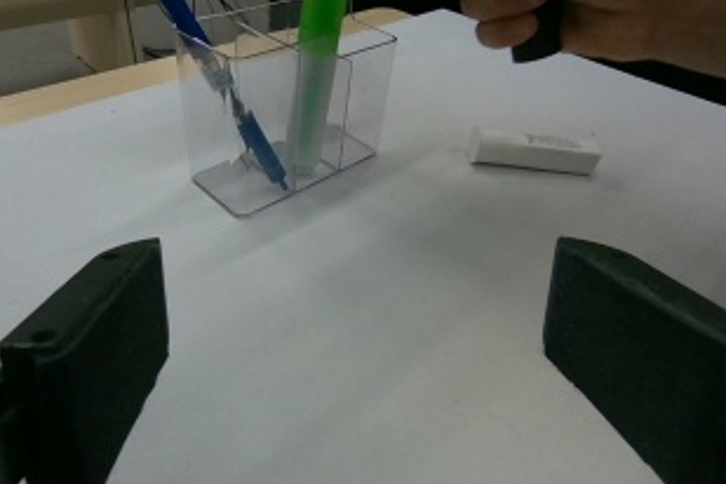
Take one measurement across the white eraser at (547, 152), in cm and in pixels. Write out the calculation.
Physical size ≈ 9.1 cm
Edges: (471, 144), (599, 159)
Apparent size = √((599 - 471)² + (159 - 144)²) = 129 px
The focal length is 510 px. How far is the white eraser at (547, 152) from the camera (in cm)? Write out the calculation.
Depth = focal length × physical size / apparent size = 510 × 9.1 / 129 = 36.0 cm
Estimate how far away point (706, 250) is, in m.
0.317
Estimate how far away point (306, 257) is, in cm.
29.2
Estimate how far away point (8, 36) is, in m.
2.256
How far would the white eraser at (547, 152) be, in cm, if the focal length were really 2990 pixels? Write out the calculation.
Depth = focal length × physical size / apparent size = 2990 × 9.1 / 129 = 210.9 cm
